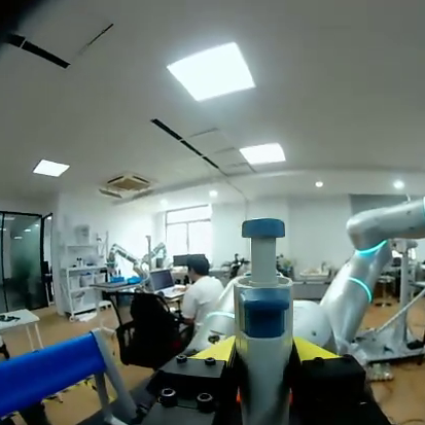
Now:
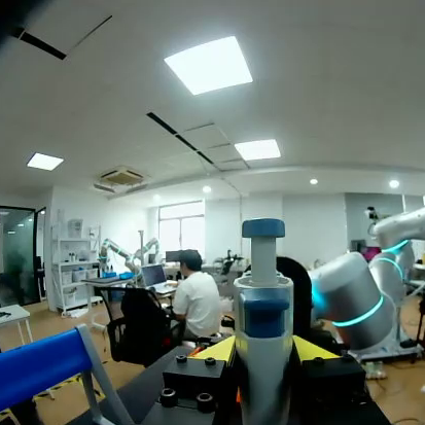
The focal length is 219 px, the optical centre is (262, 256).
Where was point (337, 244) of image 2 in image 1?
[343, 246]
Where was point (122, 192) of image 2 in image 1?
[129, 198]
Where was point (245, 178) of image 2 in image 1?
[250, 182]
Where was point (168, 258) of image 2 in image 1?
[175, 263]
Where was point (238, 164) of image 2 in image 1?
[243, 168]
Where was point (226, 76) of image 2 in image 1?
[229, 82]
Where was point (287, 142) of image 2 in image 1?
[290, 146]
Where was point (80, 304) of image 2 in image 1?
[88, 308]
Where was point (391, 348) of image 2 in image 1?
[398, 349]
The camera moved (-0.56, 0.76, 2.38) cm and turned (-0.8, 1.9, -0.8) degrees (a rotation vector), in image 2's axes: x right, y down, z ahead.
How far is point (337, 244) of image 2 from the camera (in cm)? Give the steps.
Match in image 1: (343, 246)
Lens distortion: small
With the camera's turn undone = (343, 246) rotated by (0.8, -1.9, 0.8) degrees = (335, 244)
Disparity in x = 335 − 337 = -2 px, too small to triangulate
Estimated depth ≈ 516.0 cm
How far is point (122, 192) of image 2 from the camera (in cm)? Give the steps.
Match in image 1: (129, 198)
Lens distortion: too large to triangulate
Estimated depth ≈ 416.7 cm
